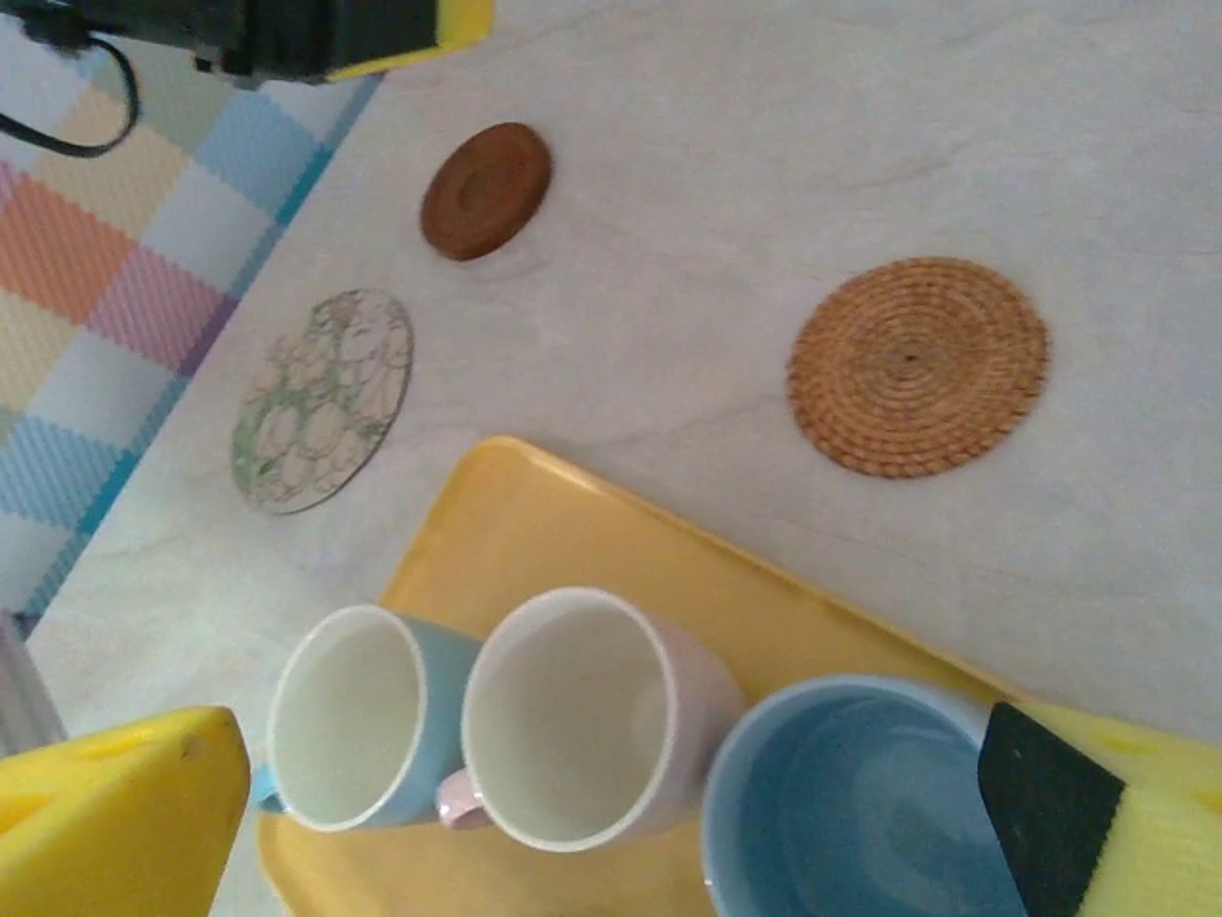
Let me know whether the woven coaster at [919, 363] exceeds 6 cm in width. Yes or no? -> yes
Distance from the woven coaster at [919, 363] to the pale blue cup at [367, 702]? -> approx. 28.7 cm
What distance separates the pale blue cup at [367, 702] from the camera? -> approx. 33.5 cm
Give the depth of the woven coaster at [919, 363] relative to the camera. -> approx. 32.7 cm
